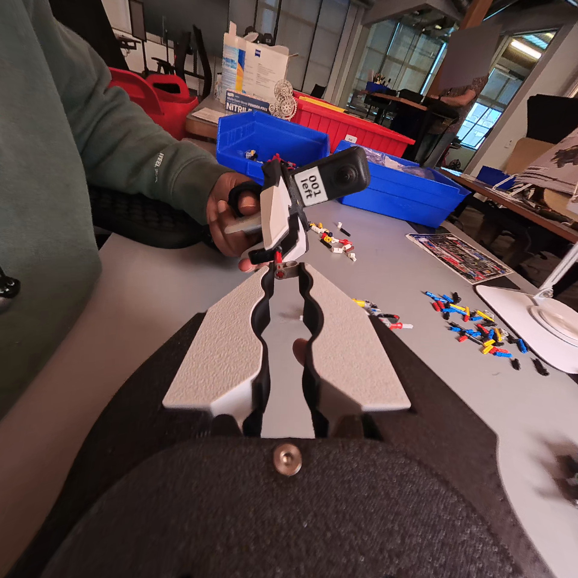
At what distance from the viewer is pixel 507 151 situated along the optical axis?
410.8cm

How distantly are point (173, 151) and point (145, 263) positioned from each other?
148 mm

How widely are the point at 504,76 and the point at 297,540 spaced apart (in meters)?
7.191

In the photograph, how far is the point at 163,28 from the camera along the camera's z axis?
3.687m

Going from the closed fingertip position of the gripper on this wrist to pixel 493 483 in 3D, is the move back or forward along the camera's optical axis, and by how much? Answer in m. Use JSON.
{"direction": "back", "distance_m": 0.103}

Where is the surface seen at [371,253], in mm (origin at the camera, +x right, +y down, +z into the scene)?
(144, -62, 423)

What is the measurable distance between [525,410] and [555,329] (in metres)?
0.216

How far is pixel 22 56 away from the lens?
6.89 inches

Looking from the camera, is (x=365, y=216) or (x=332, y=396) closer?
(x=332, y=396)

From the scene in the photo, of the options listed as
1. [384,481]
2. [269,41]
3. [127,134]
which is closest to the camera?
[384,481]

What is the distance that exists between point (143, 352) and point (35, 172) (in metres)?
0.153

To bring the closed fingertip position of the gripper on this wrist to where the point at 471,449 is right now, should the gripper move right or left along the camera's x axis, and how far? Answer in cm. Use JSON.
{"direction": "right", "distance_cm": 4.1}

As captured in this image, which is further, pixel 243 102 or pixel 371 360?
pixel 243 102

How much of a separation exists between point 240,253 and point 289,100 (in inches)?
25.20

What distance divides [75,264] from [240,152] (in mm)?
523

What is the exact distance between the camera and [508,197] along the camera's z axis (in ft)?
5.318

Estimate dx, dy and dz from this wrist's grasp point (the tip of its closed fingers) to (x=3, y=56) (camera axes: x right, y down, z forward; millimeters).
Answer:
(-192, -142, 11)

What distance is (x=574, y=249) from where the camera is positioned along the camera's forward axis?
373 millimetres

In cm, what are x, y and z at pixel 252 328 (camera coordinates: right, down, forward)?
(-1.3, 1.4, 8.8)

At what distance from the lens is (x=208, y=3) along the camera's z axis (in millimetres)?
3909

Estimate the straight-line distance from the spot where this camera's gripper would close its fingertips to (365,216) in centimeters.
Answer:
46.6

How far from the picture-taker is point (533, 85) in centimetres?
357.0

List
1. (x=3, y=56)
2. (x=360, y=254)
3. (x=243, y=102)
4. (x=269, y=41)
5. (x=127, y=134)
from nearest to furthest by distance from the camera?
1. (x=3, y=56)
2. (x=127, y=134)
3. (x=360, y=254)
4. (x=243, y=102)
5. (x=269, y=41)

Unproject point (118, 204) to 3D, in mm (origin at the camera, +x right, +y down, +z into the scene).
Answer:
(-209, -103, 297)

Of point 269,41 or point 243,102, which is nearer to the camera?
point 243,102

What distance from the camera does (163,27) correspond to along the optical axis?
3.691m

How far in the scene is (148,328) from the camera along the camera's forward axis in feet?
0.672
